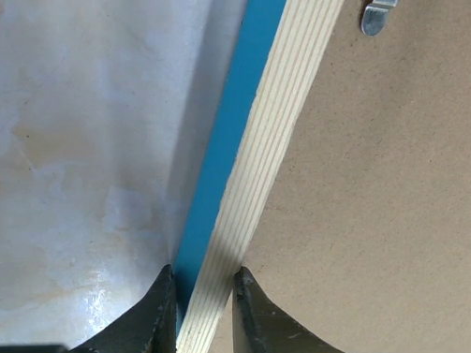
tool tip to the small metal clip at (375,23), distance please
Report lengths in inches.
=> 3.8 inches.
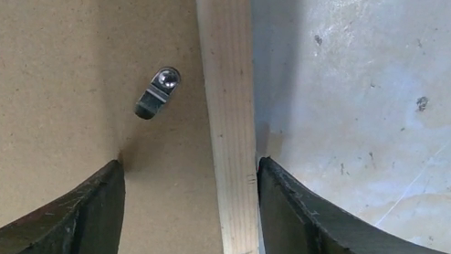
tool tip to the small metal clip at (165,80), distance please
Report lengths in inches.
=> 1.3 inches.
